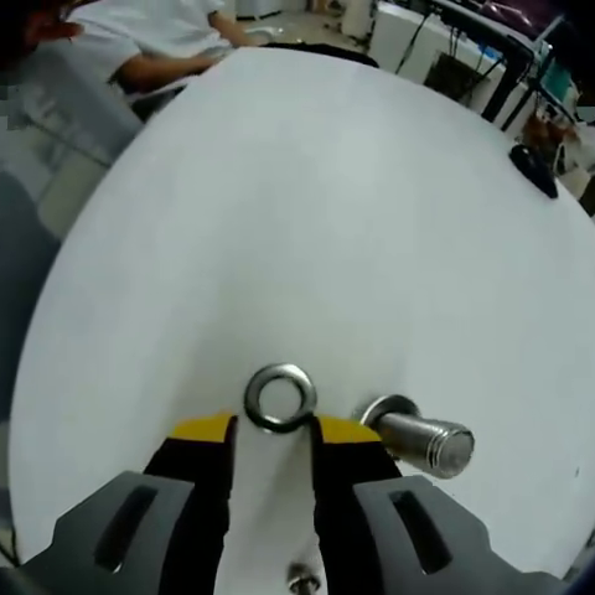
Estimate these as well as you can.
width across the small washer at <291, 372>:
0.035 m.
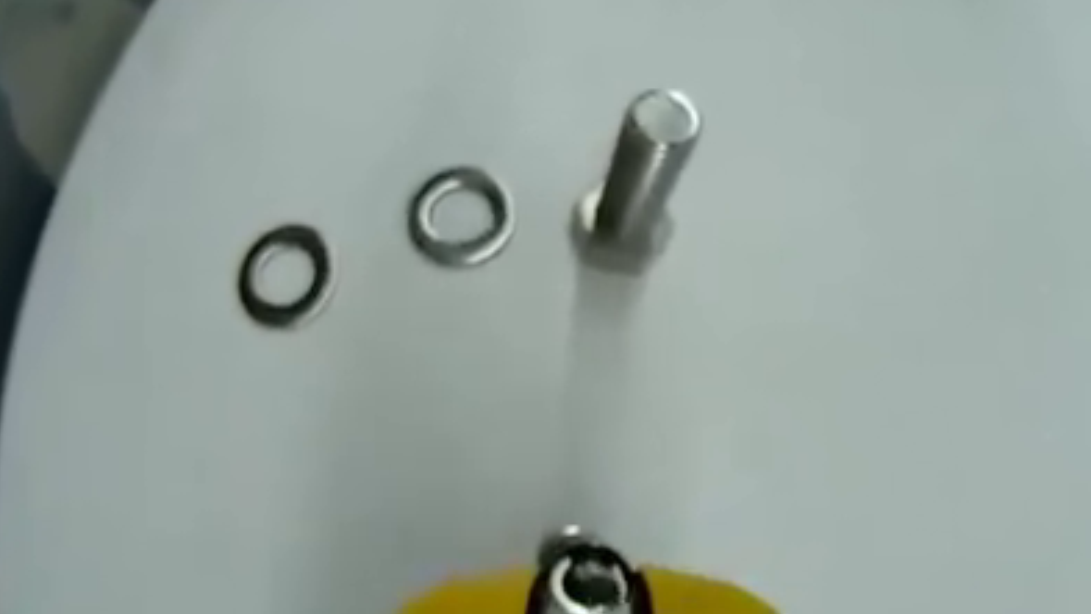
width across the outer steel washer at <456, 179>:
0.034 m.
